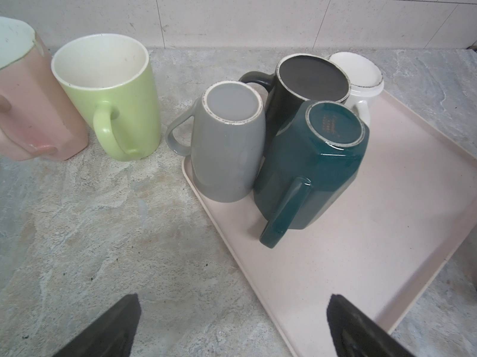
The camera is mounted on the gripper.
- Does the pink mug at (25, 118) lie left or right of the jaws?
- Left.
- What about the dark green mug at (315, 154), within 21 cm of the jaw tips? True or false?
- True.
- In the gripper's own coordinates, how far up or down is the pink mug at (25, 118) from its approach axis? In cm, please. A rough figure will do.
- Up by 6 cm.
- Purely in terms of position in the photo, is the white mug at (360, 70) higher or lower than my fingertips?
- Higher.
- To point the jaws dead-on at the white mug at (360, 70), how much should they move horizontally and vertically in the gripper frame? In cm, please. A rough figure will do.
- Right by 16 cm and up by 10 cm.
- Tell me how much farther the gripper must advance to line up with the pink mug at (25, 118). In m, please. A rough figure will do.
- Roughly 0.13 m.
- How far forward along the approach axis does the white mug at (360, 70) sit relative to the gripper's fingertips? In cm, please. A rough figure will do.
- Roughly 22 cm.
